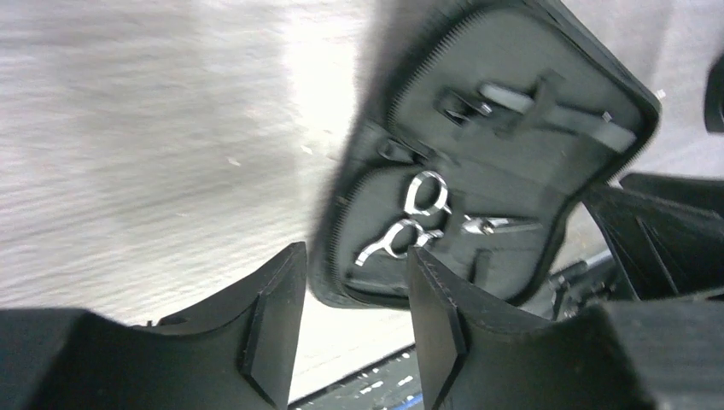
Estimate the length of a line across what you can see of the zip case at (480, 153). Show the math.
Physical span: about 18.8 cm
Endpoints: (367, 306), (578, 22)
Span in pixels = sqrt((578 - 367)^2 + (306 - 22)^2) = 354 px
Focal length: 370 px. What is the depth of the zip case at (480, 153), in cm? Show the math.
Depth = focal length * physical span / span in pixels = 370 * 18.8 / 354 = 19.6 cm
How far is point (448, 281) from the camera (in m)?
0.10
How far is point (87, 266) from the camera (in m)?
0.15
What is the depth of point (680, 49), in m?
0.30
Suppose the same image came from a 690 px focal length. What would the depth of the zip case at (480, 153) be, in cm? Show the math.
Depth = focal length * physical span / span in pixels = 690 * 18.8 / 354 = 36.6 cm
